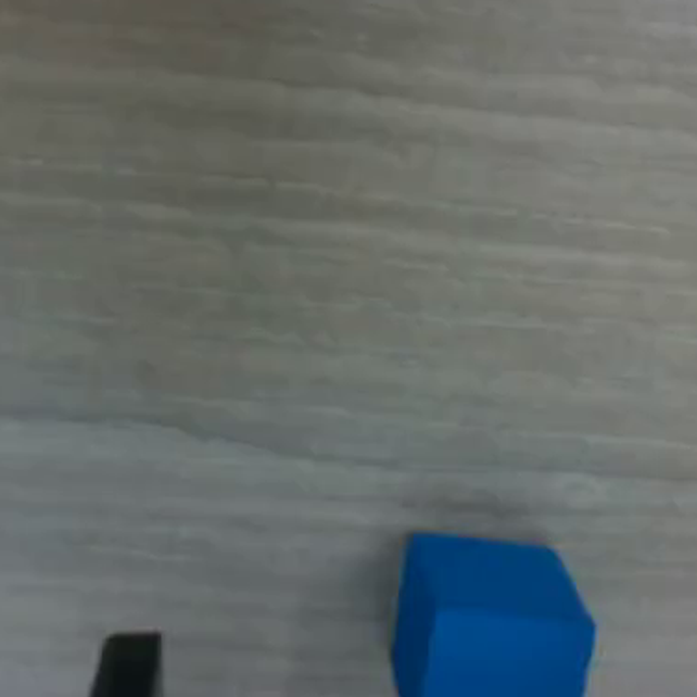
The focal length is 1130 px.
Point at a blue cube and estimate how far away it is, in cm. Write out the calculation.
Location: (495, 631)
Endpoints: (397, 624), (594, 624)
Span in pixels = 594 − 397 = 197 px
Physical span ≈ 3.3 cm
Depth = focal length × physical span ÷ span in pixels = 1130 × 3.3 ÷ 197 = 18.9 cm
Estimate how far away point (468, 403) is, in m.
0.192
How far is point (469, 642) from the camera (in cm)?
17.5
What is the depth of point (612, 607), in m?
0.202
